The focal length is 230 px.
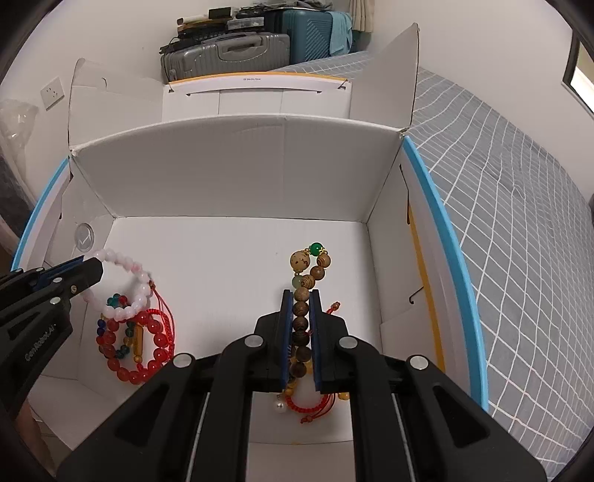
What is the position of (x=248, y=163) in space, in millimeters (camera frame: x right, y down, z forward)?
(-46, -66, 181)

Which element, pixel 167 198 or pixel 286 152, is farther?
pixel 167 198

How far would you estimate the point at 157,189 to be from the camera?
19.8 centimetres

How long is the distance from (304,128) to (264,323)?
135mm

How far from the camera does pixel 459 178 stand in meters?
0.354

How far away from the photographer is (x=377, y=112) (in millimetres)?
216

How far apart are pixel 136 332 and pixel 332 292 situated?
7.54 inches

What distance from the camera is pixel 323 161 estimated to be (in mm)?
180

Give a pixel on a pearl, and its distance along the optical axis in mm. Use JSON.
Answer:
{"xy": [279, 406], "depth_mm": 149}

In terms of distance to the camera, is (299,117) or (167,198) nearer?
(299,117)

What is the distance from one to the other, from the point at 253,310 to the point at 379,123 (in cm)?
22.4

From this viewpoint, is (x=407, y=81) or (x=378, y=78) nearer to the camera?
(x=407, y=81)

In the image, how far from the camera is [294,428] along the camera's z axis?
0.140m

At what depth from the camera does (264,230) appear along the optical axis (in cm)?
23.6

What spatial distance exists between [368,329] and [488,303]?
0.564 ft

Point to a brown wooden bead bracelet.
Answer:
(302,326)

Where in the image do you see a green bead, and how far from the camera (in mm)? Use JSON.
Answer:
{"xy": [316, 248], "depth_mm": 132}

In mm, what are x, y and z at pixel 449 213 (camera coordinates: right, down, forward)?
(217, -42, 287)

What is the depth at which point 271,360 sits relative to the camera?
6.9 cm

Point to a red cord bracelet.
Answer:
[308, 406]

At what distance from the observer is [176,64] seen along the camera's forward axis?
0.456 m
